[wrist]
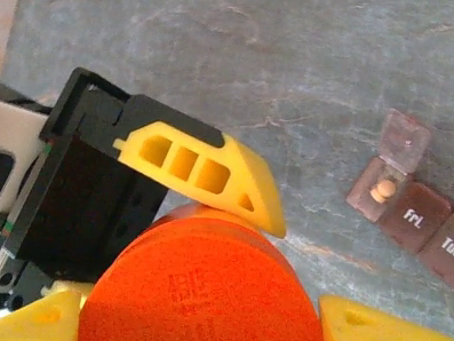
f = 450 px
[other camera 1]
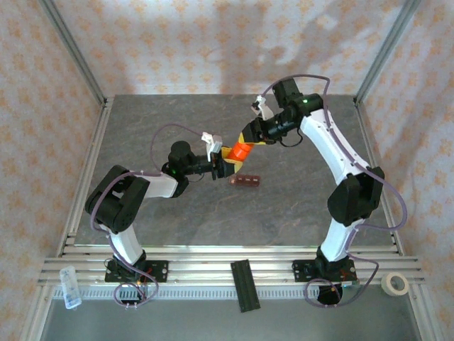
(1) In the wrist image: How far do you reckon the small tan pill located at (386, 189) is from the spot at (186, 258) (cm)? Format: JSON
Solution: {"estimate_cm": 23.3}
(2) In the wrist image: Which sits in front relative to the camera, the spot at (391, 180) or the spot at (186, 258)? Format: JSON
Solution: {"estimate": "spot at (186, 258)"}
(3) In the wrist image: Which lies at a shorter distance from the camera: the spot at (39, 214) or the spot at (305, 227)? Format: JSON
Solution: {"estimate": "spot at (39, 214)"}
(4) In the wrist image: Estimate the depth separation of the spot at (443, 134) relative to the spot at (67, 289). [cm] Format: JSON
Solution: {"estimate_cm": 12.3}
